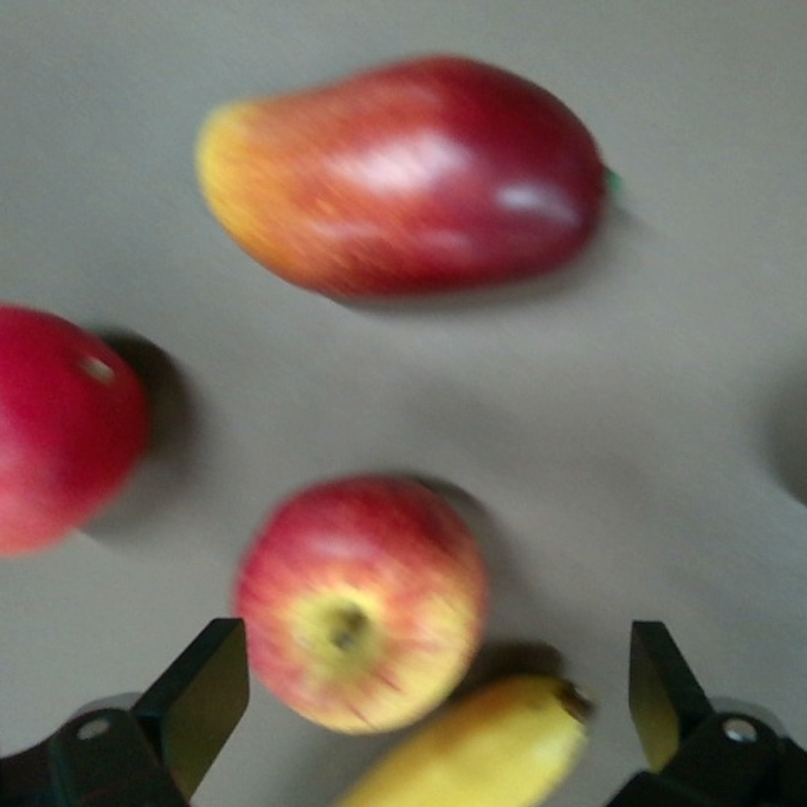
Query: Nudge the apple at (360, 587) a little rightward in the picture: are the banana and the apple then closer together or further apart?
1: further apart
2: closer together
Result: 2
Query: If a person has spotted the apple, is looking leftward in the picture the right advice for finding the banana?
1: no
2: yes
Result: 1
